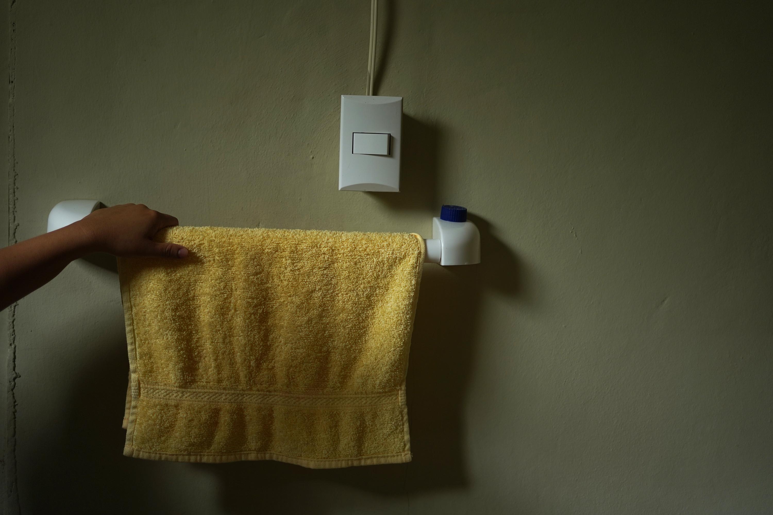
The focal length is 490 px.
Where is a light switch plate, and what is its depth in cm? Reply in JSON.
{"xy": [371, 124], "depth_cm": 59.6}
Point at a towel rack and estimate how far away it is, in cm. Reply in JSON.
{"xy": [440, 246], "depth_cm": 58.7}
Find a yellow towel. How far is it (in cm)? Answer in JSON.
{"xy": [272, 347], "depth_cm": 59.2}
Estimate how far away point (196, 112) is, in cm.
61.7
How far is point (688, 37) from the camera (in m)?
0.65
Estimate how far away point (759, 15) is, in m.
0.66
